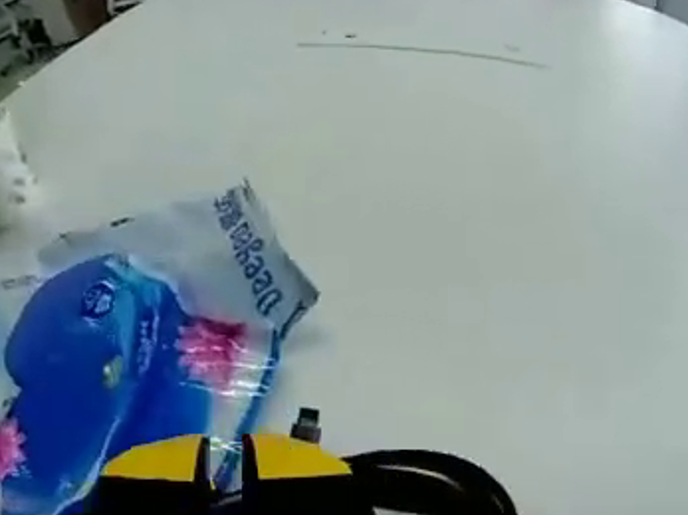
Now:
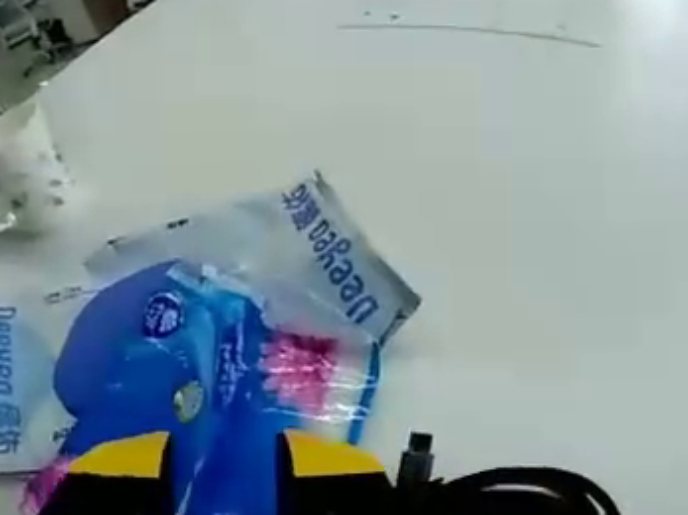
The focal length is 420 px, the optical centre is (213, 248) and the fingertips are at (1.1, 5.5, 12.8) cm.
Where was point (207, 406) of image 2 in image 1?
[125, 375]
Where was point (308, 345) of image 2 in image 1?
[219, 329]
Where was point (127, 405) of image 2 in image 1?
[64, 376]
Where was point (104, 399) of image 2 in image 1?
[45, 371]
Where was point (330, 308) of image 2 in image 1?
[242, 298]
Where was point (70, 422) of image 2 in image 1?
[16, 391]
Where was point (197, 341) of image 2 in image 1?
[121, 320]
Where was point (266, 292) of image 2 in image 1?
[187, 282]
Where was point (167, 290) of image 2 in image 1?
[104, 277]
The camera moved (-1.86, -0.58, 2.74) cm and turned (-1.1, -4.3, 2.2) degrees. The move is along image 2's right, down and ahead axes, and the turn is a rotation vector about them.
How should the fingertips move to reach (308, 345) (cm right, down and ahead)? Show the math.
In image 1: (219, 329)
Lens distortion: small
Without the rotation = (219, 329) rotated by (1.1, 4.3, -2.2) degrees = (253, 320)
Parallax in x = 253 - 308 = -55 px
Pixels from centre = 253 - 213 = 40 px
Depth = (focal length * move right - pixels from centre * move ahead) / parallax = (420 * (-1.86) - 40 * 2.74) / (-55) = (-781.2 - 109.6) / (-55) = -890.8 / (-55) = 16.2 cm
Right of the camera ~ 3.8 cm
Down from the camera ~ 3.9 cm
Offset = (right, down, depth) - fingertips = (3.8, 3.9, 16.2) - (1.1, 5.5, 12.8) = (2.7, -1.6, 3.4) cm
Is that point where the fingertips would close? no
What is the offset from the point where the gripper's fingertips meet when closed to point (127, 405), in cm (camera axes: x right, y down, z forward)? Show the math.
In image 1: (64, 376)
Lens distortion: large, but it has little effect on this depth
Without the rotation = (64, 376) rotated by (1.1, 4.3, -2.2) degrees = (104, 369)
Parallax in y = 369 - 405 = -36 px
Pixels from centre = 369 - 248 = 121 px
Depth = (focal length * move down - pixels from centre * move ahead) / parallax = (420 * (-0.58) - 121 * 2.74) / (-36) = (-243.6 - 331.54) / (-36) = -575.14 / (-36) = 16.0 cm
Right of the camera ~ -3.5 cm
Down from the camera ~ 6.4 cm
Offset = (right, down, depth) - fingertips = (-3.5, 6.4, 16.0) - (1.1, 5.5, 12.8) = (-4.6, 0.9, 3.2) cm
Is that point where the fingertips would close? no
